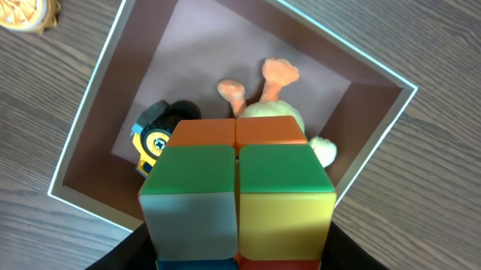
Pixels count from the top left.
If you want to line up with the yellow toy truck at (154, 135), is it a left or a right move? Left.
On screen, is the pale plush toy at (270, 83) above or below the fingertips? Above.
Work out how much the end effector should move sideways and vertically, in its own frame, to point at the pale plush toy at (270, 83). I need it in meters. 0.029 meters to the right, 0.021 meters up.
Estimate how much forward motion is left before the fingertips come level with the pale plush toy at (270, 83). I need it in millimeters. 150 millimeters.
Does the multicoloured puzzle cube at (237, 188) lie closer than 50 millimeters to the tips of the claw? Yes.
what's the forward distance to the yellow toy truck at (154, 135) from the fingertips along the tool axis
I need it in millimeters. 101 millimeters.
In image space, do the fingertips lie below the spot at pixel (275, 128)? Yes.
